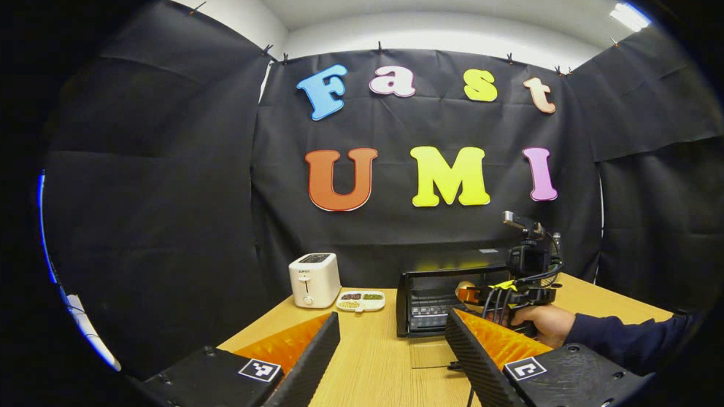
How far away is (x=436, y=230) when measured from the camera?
892mm

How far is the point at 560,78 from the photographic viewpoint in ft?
2.84

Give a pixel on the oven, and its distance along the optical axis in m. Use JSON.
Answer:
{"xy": [436, 300], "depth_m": 0.513}

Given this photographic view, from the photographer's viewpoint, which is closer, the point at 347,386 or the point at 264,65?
the point at 347,386

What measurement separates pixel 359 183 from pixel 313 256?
388mm

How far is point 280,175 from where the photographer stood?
95.1 centimetres

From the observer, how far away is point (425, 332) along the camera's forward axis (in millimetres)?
408

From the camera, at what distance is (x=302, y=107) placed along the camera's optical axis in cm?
102.6

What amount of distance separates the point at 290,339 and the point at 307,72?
131.1 cm

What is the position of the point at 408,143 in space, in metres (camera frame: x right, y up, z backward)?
(0.193, 0.297, -0.962)

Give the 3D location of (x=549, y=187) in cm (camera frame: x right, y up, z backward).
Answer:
(84.4, 9.6, -81.1)

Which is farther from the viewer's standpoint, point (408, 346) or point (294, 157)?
point (294, 157)

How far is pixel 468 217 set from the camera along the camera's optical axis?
2.891 feet

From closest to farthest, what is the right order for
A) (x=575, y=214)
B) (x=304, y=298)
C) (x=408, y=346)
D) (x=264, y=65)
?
(x=408, y=346), (x=304, y=298), (x=575, y=214), (x=264, y=65)

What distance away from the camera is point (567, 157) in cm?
82.0

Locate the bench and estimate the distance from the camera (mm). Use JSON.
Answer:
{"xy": [383, 391], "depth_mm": 252}

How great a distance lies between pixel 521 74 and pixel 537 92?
0.18 meters

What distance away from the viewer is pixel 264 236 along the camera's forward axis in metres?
0.95

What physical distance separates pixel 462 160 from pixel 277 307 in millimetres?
953

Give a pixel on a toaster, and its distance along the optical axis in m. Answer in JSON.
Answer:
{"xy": [314, 278], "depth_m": 0.611}
